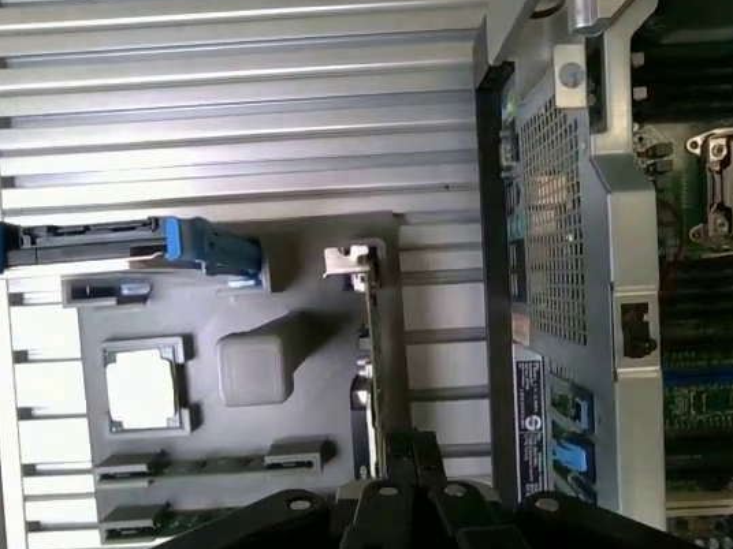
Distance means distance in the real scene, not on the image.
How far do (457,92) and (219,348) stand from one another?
0.240 m

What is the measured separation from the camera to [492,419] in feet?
1.124

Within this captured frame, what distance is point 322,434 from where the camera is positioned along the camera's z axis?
0.351 m

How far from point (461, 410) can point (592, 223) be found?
19.1cm

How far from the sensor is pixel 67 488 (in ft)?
1.198

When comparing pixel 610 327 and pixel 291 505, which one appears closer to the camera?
pixel 291 505

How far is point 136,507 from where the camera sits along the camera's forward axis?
351 millimetres

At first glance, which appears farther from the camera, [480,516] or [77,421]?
[77,421]

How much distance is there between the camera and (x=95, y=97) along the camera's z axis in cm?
36.8

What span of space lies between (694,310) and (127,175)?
0.381 metres

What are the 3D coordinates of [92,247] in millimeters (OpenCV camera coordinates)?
(-106, -10, 207)

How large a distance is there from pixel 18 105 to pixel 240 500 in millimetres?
307

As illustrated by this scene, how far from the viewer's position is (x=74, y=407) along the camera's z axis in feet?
1.199

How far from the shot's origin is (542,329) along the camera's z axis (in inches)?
10.86

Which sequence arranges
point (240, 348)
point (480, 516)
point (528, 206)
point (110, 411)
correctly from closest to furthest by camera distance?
1. point (480, 516)
2. point (240, 348)
3. point (528, 206)
4. point (110, 411)

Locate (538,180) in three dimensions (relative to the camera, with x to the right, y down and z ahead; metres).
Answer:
(0.087, -0.048, 0.275)

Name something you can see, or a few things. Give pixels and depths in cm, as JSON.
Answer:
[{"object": "ram", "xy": [151, 521], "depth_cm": 33.2}, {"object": "gray parts holder", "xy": [248, 434], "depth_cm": 35.2}, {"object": "processor", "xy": [145, 383], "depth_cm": 34.2}]

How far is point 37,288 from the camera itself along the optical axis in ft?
1.205
